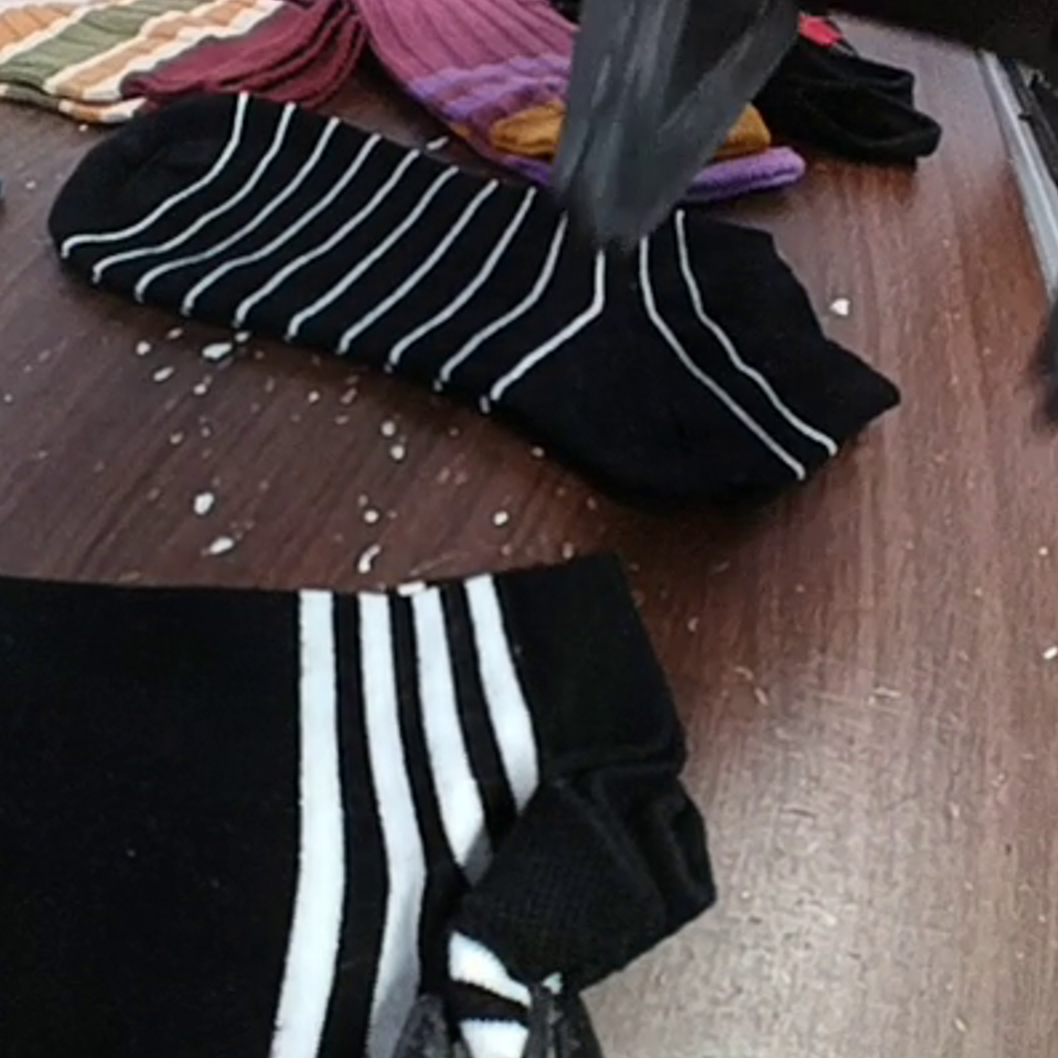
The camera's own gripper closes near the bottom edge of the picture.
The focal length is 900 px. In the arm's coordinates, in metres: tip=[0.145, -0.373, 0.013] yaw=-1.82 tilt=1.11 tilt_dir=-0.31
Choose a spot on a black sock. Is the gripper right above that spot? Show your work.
Black sock: at (672, 369)
Spot straight below the gripper: (490, 1042)
Error right in the image ≈ 0.033 m
Error up in the image ≈ 0.117 m
Image right, in the arm's axes = (cos(yaw), sin(yaw)) = (cos(-1.82), sin(-1.82)) = (-0.247, -0.969)
Image up, in the arm's axes = (-sin(yaw), cos(yaw)) = (0.969, -0.247)
Move = error right · image right + error up · image up = 0.033 · (-0.247, -0.969) + 0.117 · (0.969, -0.247) = (0.105, -0.061) m
Target = tip + move = (0.145, -0.373) + (0.105, -0.061) = (0.250, -0.434) m
Distance to move = √(0.105² + (-0.061)²) = 0.121 m
Lined up (within 0.02 m)? 0.121 ≥ 0.02, so no
